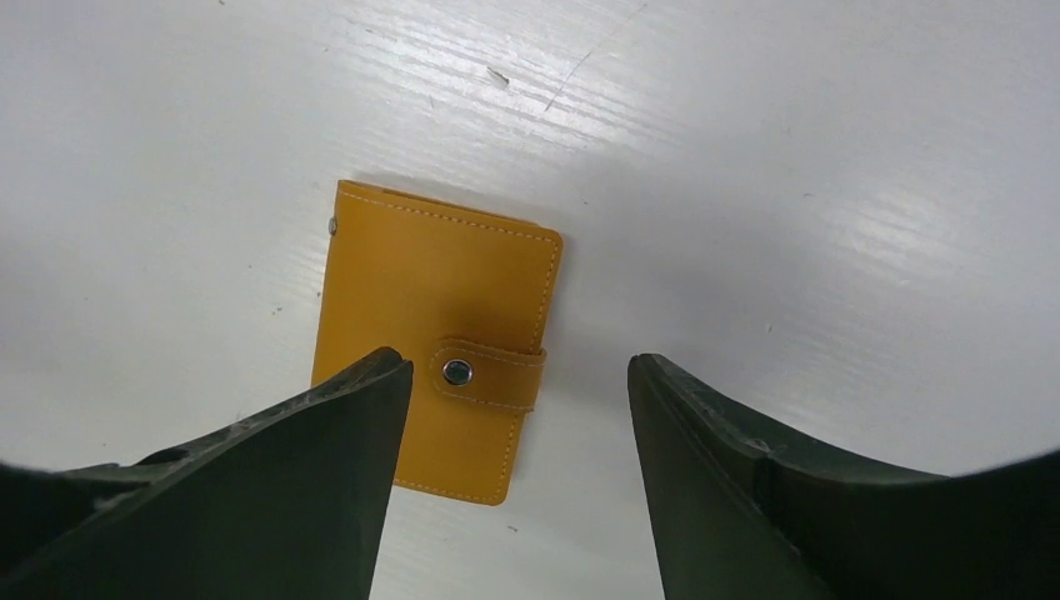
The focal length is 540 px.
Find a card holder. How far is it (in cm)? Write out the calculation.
Position in the image: (439, 274)
Edges: (395, 481), (456, 206)
Apparent span = √((456 - 395)² + (481 - 206)²) = 282 px
Real span ≈ 10.5 cm
Depth = focal length × real span / apparent span = 540 × 10.5 / 282 = 20.1 cm
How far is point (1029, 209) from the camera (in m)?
0.174
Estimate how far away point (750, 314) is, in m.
0.190
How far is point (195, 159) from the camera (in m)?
0.196
